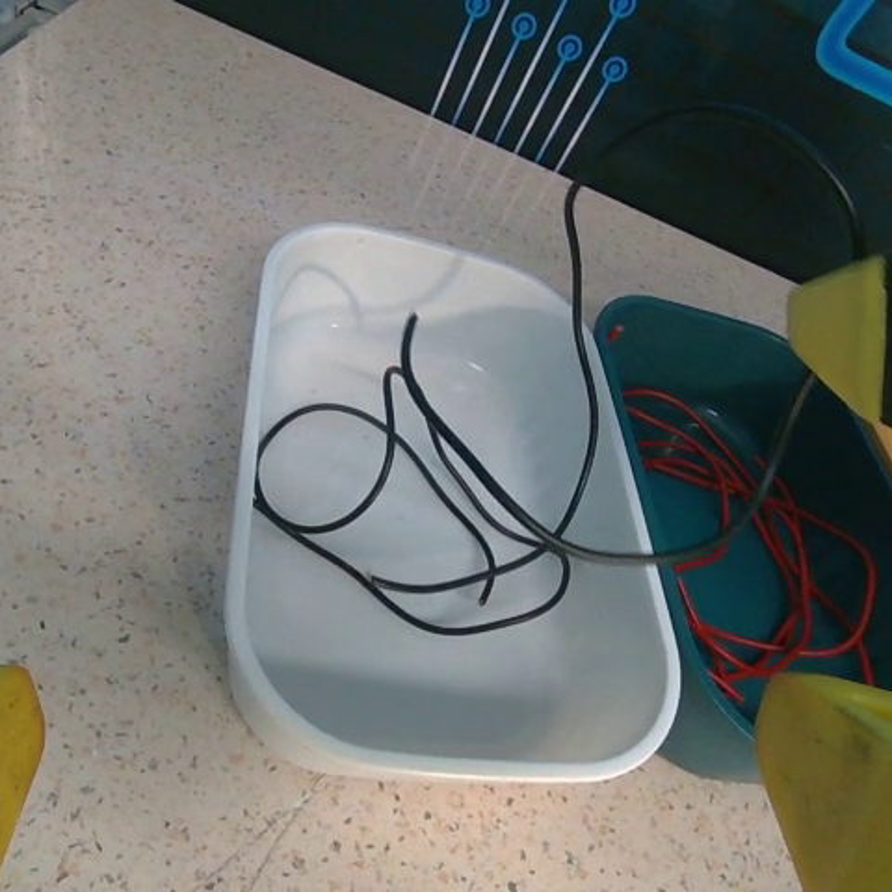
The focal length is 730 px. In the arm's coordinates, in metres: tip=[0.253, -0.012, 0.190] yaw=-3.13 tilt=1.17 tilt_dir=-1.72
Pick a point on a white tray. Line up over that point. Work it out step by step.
White tray: pixel (565, 695)
Going straight down, the gripper lands at: (197, 885)
Offset right in the picture ≈ 0.136 m
Offset up in the picture ≈ 0.073 m
Picture right, in the arm's axes = (cos(yaw), sin(yaw)) = (cos(-3.13), sin(-3.13)) = (-1.000, -0.012)
Picture up, in the arm's axes = (-sin(yaw), cos(yaw)) = (0.012, -1.000)
Move = offset right × picture right + offset up × picture up = 0.136 × (-1.000, -0.012) + 0.073 × (0.012, -1.000) = (-0.135, -0.075) m
Target = tip + move = (0.253, -0.012) + (-0.135, -0.075) = (0.118, -0.087) m
Length of the move = √((-0.135)² + (-0.075)²) = 0.154 m
Lined up to begin with (within 0.02 m)? 0.154 ≥ 0.02, so no
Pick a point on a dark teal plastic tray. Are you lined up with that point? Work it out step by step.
Dark teal plastic tray: pixel (734, 370)
Going straight down, the gripper lands at: (197, 885)
Offset right in the picture ≈ 0.263 m
Offset up in the picture ≈ 0.271 m
Picture right, in the arm's axes = (cos(yaw), sin(yaw)) = (cos(-3.13), sin(-3.13)) = (-1.000, -0.012)
Picture up, in the arm's axes = (-sin(yaw), cos(yaw)) = (0.012, -1.000)
Move = offset right × picture right + offset up × picture up = 0.263 × (-1.000, -0.012) + 0.271 × (0.012, -1.000) = (-0.260, -0.274) m
Target = tip + move = (0.253, -0.012) + (-0.260, -0.274) = (-0.007, -0.286) m
Length of the move = √((-0.260)² + (-0.274)²) = 0.378 m
Lined up (within 0.02 m)? 0.378 ≥ 0.02, so no
